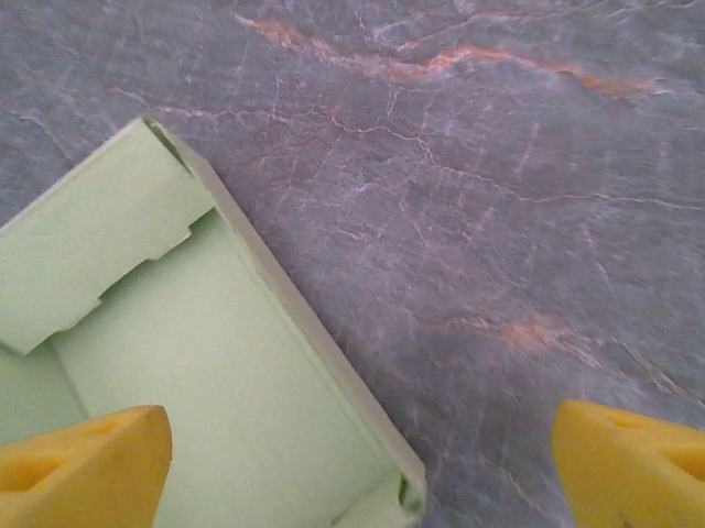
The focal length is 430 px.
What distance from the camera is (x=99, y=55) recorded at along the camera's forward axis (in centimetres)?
20.8

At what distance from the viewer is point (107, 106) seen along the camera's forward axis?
0.201 m

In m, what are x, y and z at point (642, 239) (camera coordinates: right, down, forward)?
(0.100, -0.007, 0.150)

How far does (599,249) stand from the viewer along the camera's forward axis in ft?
0.497

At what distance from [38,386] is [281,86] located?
0.157 meters

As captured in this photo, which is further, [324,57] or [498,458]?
[324,57]

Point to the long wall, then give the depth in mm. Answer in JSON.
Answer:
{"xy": [320, 352], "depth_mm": 155}

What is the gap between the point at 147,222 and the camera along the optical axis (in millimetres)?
156

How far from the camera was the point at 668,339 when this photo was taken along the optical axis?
142 mm

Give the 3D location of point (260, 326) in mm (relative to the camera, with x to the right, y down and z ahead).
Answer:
(-37, 26, 167)

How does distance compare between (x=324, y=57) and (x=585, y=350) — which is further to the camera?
(x=324, y=57)

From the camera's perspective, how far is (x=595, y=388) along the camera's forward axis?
143 millimetres

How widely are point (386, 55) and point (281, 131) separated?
0.179ft

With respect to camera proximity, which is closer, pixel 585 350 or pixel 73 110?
pixel 585 350

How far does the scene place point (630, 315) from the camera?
146 mm

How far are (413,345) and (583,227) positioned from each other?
2.93 inches

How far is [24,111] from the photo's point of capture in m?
0.209

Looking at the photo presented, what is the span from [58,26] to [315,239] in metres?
0.180
